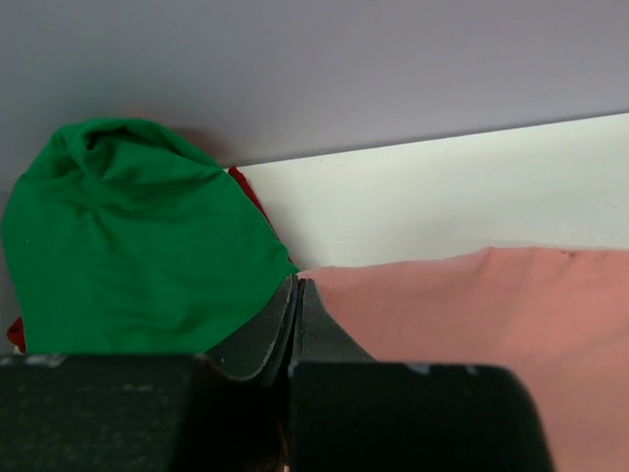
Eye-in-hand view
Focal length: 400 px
Question: Work out how far the point at column 430, row 112 is from the camera's viewpoint. In cm, please. No need to be exact.
Answer: 31 centimeters.

Question: What's the camera's distance to the point at column 617, row 33 (cm)? No need to be exact.
Answer: 25 centimeters.

Question: In this picture, how far from the camera is the point at column 209, row 346 (cm)? No need to be exact.
Answer: 27 centimeters.

Question: Measured from the camera, is the point at column 263, row 260 farther than the point at column 480, row 377?
Answer: Yes.

Question: Can you tell how much farther the camera is from the point at column 380, row 192 than from the point at column 553, row 402 (cm)? No need to be exact.
Answer: 8 centimeters.

Question: Measure how far the point at column 480, row 377 and the point at column 263, row 260 are from each other. In cm, please. No need to be exact.
Answer: 25 centimeters.

